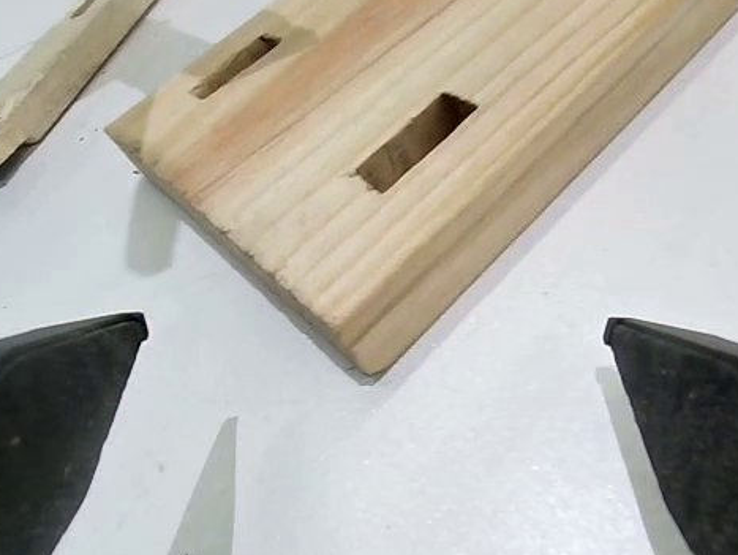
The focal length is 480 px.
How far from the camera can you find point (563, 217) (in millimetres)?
131

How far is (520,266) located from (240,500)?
0.298 ft

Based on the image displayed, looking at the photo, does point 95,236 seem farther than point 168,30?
No

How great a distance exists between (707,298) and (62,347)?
0.424 ft

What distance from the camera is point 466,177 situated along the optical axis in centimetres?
11.6

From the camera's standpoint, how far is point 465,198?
0.367ft

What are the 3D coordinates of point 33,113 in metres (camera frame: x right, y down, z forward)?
(-0.169, -0.083, 0.250)

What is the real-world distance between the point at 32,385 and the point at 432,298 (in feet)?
0.27

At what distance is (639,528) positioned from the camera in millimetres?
88

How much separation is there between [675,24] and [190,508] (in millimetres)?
181

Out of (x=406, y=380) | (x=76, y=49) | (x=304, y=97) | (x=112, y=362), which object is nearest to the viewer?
(x=112, y=362)

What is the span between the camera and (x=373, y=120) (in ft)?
0.46

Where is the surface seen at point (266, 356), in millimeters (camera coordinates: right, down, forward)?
(-28, 22, 132)

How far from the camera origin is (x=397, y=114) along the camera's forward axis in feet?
0.45

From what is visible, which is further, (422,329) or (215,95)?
(215,95)

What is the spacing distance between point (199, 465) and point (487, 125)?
11.3 centimetres

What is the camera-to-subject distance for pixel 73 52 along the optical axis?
267mm

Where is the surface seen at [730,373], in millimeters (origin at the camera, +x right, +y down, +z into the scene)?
(48, 13, 63)

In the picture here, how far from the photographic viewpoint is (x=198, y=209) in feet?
0.47

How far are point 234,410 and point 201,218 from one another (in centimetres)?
6.3

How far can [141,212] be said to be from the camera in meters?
0.19

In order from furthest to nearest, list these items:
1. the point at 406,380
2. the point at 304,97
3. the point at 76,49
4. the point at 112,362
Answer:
the point at 76,49
the point at 304,97
the point at 406,380
the point at 112,362

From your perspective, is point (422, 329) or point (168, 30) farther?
point (168, 30)
